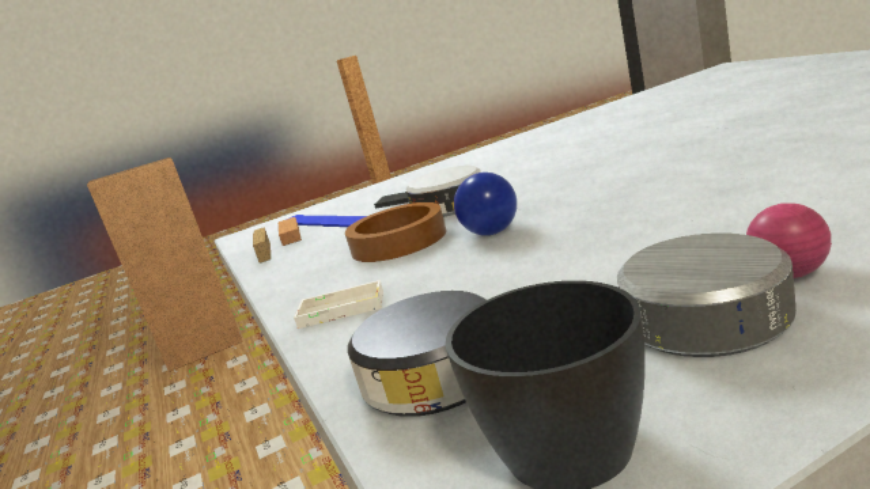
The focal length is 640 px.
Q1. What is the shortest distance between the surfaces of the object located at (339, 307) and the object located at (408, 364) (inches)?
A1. 3.2 inches

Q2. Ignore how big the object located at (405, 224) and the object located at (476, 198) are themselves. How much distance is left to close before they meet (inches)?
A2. 1.0 inches

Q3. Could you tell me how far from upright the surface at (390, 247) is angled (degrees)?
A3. 0 deg

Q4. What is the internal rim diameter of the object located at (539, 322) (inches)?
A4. 2.9 inches

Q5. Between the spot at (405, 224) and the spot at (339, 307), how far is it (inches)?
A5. 7.9 inches

